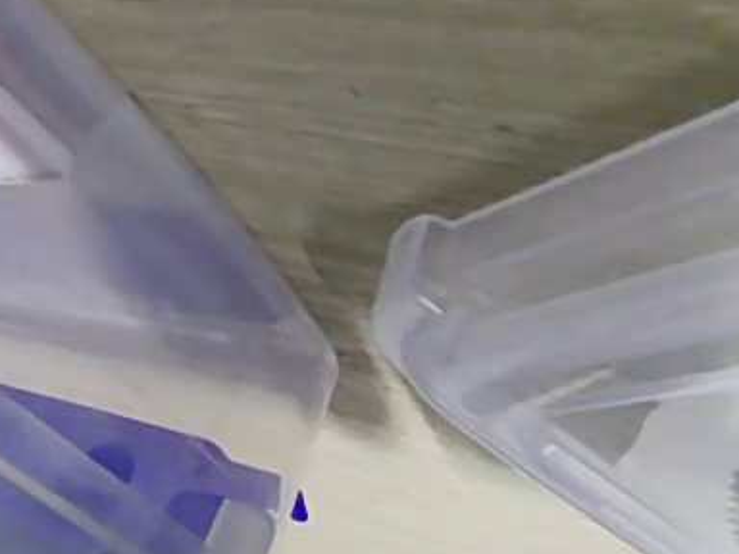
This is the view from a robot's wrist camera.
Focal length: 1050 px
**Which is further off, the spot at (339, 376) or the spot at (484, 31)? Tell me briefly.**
the spot at (339, 376)

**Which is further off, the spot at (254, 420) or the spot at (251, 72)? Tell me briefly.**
the spot at (254, 420)

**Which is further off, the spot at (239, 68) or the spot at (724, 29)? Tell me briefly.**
the spot at (239, 68)

